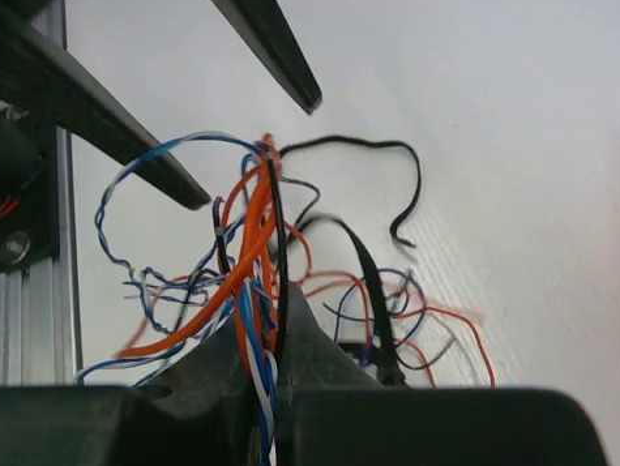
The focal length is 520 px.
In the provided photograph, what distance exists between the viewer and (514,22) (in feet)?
1.336

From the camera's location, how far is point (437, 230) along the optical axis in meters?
0.346

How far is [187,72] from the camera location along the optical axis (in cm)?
48.7

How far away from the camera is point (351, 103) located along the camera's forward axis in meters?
0.415

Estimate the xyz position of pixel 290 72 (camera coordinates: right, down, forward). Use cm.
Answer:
(-0.5, -4.2, 13.4)

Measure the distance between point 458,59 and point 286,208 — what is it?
0.591 ft

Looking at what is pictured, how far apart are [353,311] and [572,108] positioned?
20.8 cm

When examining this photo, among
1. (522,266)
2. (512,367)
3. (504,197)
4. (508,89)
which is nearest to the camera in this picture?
(512,367)

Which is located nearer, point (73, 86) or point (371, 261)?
point (73, 86)

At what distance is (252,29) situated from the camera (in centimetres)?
12.6

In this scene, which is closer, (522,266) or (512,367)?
(512,367)

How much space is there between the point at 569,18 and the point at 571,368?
10.52 inches

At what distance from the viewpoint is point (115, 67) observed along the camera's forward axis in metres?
0.521

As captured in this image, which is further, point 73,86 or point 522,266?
point 522,266

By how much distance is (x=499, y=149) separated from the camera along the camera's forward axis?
361 mm

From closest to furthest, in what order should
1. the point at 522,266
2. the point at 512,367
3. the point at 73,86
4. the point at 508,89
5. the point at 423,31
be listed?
1. the point at 73,86
2. the point at 512,367
3. the point at 522,266
4. the point at 508,89
5. the point at 423,31

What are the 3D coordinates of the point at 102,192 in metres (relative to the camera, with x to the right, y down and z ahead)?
(-0.182, -0.036, 0.446)

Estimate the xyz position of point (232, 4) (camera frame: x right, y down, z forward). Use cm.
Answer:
(-1.8, -5.5, 12.2)

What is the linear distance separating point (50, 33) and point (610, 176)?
0.577 m

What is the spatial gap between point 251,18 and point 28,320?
1.222 ft

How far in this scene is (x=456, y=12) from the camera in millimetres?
428

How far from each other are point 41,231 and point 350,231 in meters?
0.269

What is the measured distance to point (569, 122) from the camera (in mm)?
356
